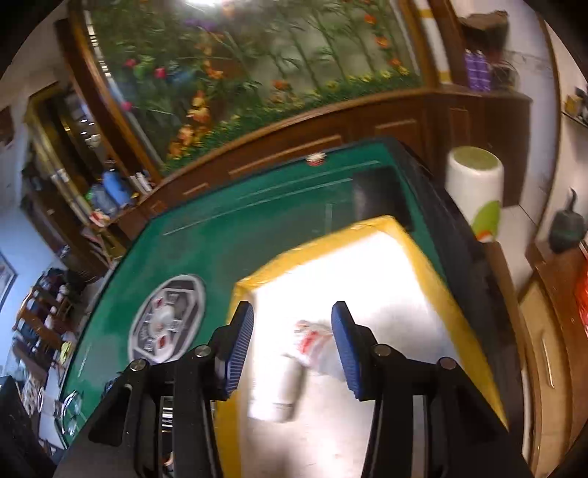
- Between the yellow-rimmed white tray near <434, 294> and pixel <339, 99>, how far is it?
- 112.1 centimeters
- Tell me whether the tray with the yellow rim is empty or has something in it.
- Has something in it
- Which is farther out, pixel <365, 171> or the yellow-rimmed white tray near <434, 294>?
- pixel <365, 171>
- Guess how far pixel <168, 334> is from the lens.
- 28.0 centimeters
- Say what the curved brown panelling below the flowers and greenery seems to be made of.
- It seems to be made of wood.
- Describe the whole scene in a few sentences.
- A white tray with a yellow rim sits on a green table with a dark edge, and it holds a couple of pale or clear items. Two black gripper fingers reach in from the bottom of the view. Behind the table are brown panelling, flowers and greenery, and a cluttered room.
